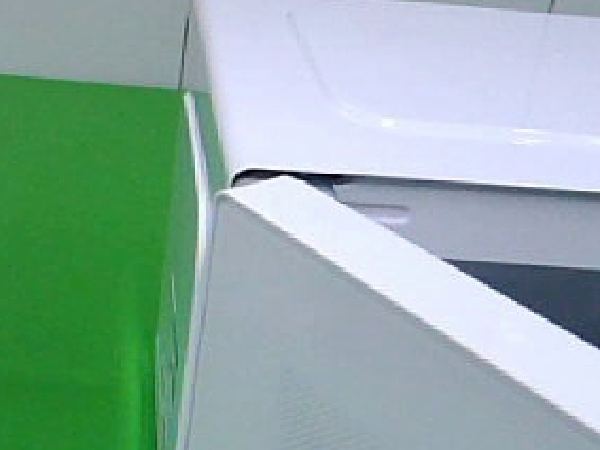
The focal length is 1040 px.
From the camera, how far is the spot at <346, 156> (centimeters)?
The depth is 34.6 centimeters.
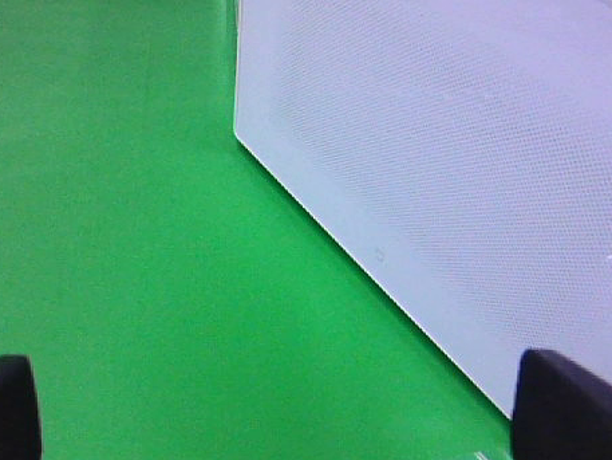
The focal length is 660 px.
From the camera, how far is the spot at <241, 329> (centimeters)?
The depth is 41.2 centimeters.
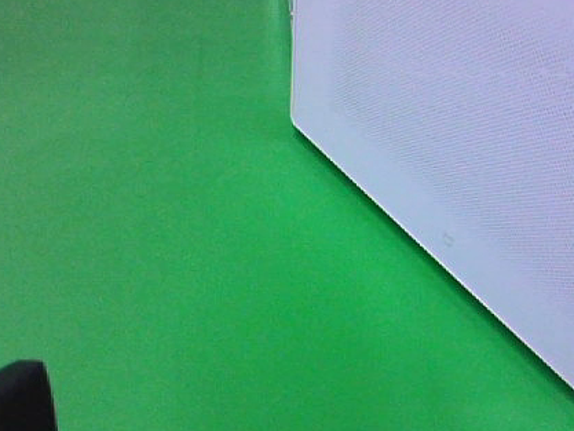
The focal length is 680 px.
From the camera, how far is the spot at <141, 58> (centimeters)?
The depth is 58.2 centimeters.
